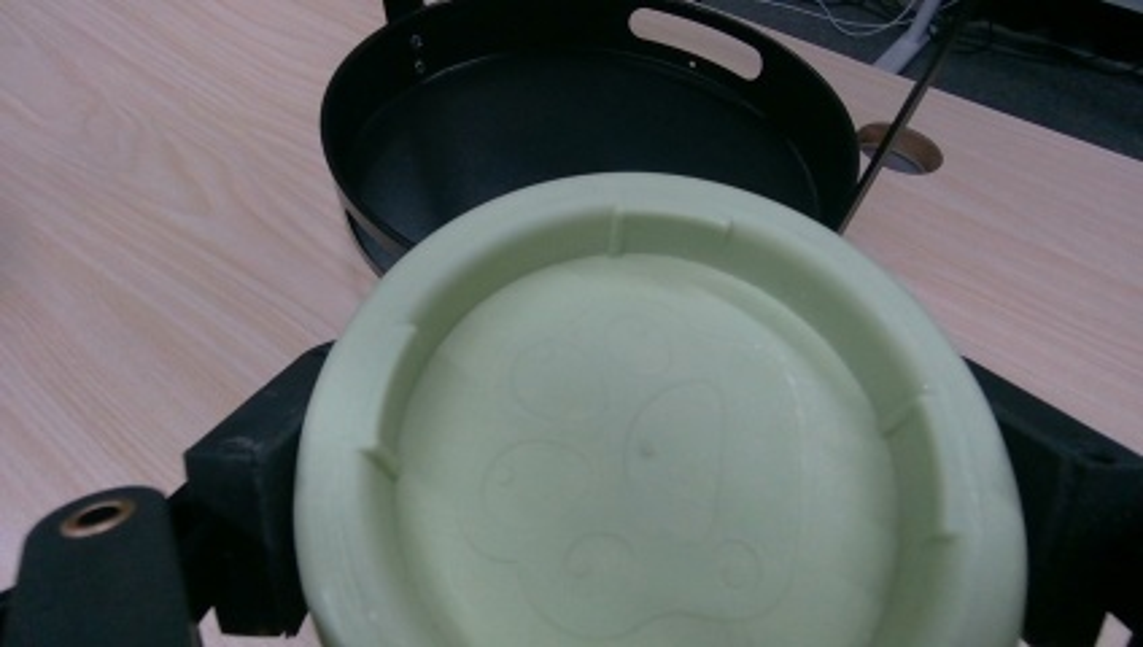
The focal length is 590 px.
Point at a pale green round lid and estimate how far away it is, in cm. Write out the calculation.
Position in the image: (653, 446)
Endpoints: (311, 409), (987, 409)
Span in the image = 987 − 311 = 676 px
Real span ≈ 8.1 cm
Depth = focal length × real span / span in the image = 590 × 8.1 / 676 = 7.1 cm
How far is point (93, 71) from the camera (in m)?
0.341
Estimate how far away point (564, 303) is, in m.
0.084
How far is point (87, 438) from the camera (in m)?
0.206
